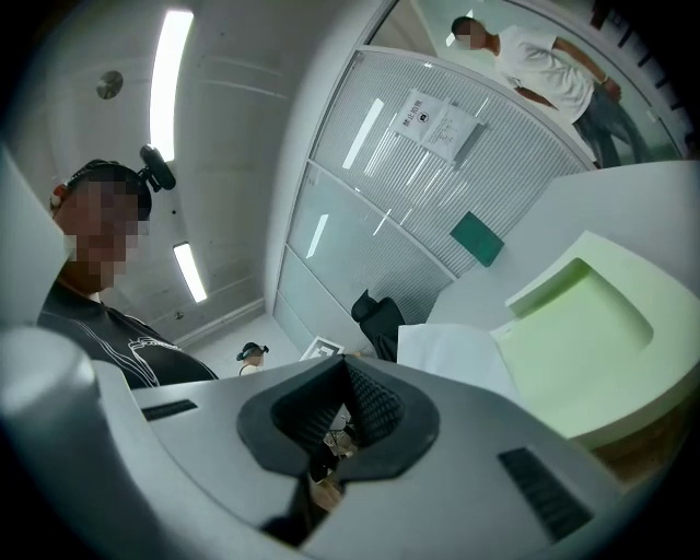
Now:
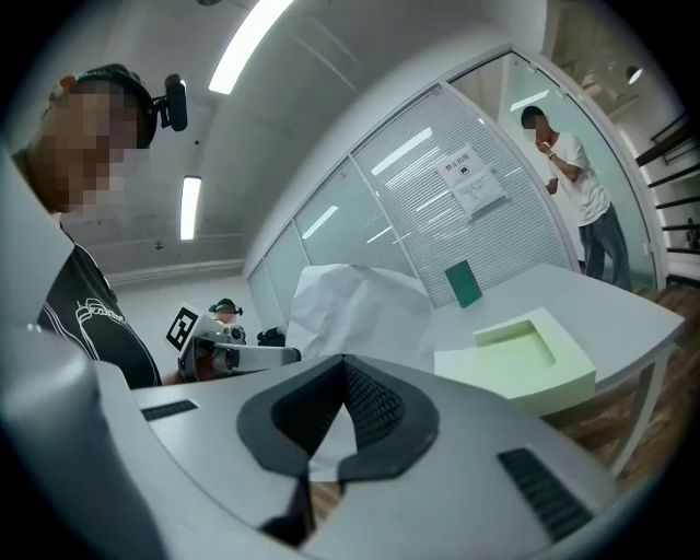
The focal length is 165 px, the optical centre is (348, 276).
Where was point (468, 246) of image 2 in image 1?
[470, 196]
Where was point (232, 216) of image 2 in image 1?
[236, 263]
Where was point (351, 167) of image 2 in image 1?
[316, 171]
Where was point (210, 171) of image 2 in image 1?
[197, 232]
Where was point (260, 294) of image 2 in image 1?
[288, 325]
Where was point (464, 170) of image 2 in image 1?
[423, 117]
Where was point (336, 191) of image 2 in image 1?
[314, 201]
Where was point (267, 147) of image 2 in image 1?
[238, 188]
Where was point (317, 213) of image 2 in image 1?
[305, 229]
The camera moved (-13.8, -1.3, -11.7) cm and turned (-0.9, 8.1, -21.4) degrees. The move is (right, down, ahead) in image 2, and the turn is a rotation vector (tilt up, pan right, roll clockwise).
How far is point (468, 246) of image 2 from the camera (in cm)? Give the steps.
Match in image 1: (470, 196)
Lens distortion: too large to triangulate
Depth by eye ≈ 99.7 cm
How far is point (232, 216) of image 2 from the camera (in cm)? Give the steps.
Match in image 1: (236, 263)
Lens distortion: too large to triangulate
Depth by eye ≈ 279.5 cm
